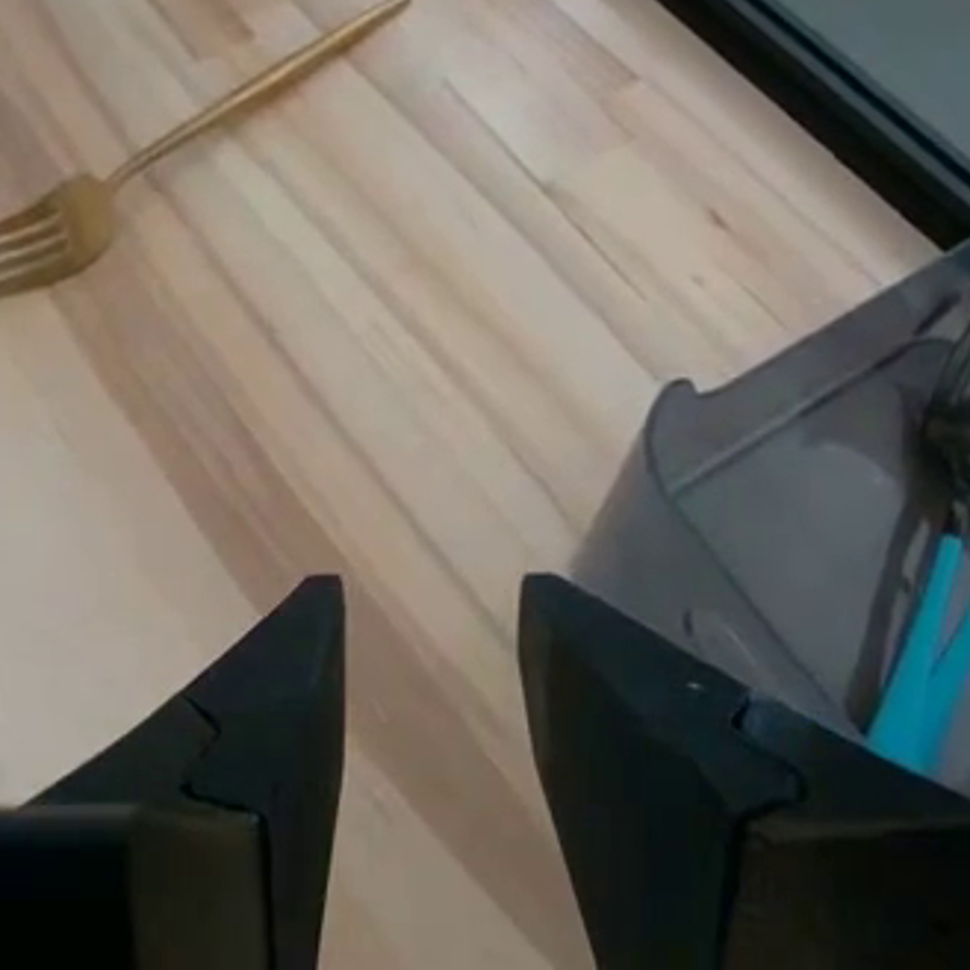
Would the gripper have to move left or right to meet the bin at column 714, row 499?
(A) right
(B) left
(A)
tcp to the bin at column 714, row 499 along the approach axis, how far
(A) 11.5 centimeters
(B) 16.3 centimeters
(B)
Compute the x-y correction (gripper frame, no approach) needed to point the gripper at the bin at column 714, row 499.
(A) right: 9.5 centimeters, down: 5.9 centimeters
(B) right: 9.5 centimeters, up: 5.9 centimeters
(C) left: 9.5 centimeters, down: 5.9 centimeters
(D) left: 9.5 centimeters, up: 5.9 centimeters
(A)
